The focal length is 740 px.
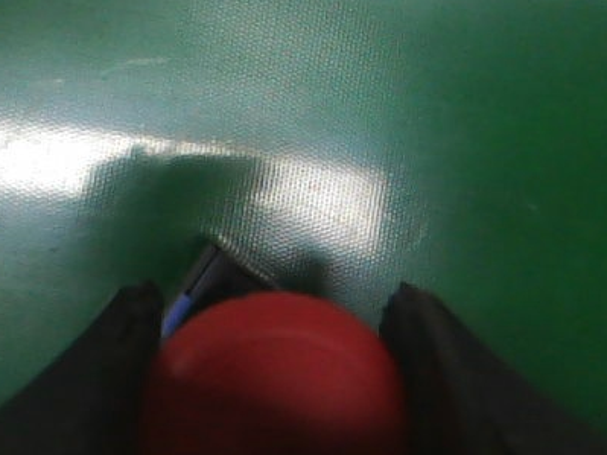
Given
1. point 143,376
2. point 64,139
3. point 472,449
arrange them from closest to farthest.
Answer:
point 472,449
point 143,376
point 64,139

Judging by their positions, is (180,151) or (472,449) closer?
(472,449)

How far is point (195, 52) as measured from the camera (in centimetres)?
16.5

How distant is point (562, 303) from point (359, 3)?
8.4 centimetres

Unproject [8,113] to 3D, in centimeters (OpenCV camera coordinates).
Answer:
(-6.5, -2.5, 16.1)

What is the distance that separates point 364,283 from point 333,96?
43 mm

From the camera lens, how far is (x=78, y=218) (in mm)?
164

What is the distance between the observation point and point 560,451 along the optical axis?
79 millimetres

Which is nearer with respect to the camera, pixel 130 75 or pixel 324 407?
pixel 324 407

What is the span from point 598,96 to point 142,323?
12.3 centimetres

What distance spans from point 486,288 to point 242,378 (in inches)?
3.46

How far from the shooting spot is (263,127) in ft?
0.552

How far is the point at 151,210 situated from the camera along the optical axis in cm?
16.6

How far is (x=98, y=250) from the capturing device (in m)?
0.164

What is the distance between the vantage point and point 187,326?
0.361 feet

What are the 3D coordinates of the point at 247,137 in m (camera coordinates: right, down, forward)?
(-0.013, -0.020, 0.168)

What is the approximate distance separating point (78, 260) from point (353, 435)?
84 mm

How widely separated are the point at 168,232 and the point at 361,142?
0.159ft

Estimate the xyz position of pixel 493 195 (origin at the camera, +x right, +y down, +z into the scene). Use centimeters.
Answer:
(4.4, -0.8, 17.5)

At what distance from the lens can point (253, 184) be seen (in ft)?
0.553

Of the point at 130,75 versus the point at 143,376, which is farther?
the point at 130,75

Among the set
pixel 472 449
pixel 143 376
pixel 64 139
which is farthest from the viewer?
pixel 64 139

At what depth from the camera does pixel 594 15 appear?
6.94 inches
